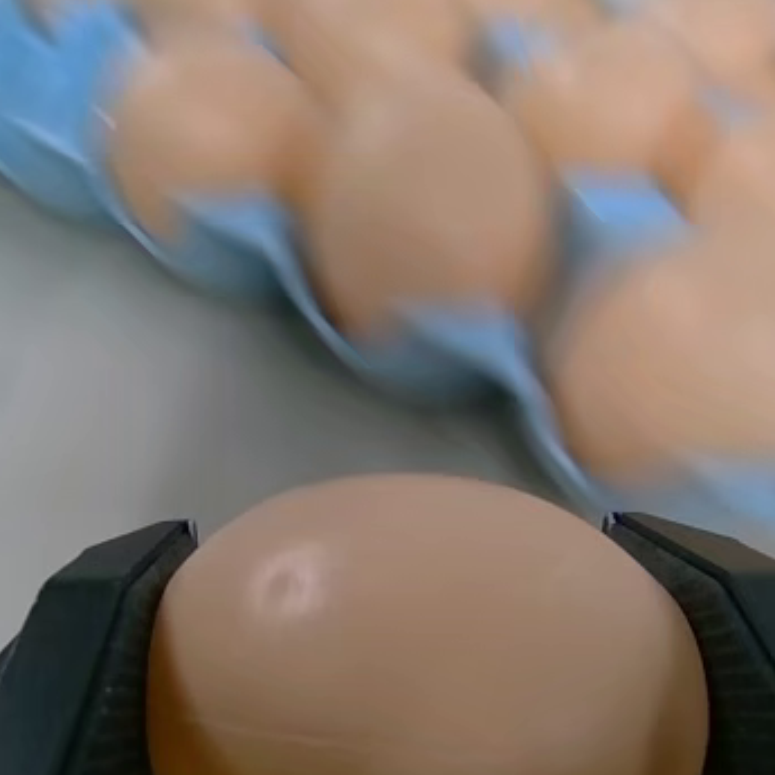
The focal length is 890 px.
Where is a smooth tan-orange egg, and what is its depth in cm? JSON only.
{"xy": [427, 722], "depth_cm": 6.7}
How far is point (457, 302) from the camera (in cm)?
14.0
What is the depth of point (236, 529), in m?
0.083
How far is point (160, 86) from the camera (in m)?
0.158
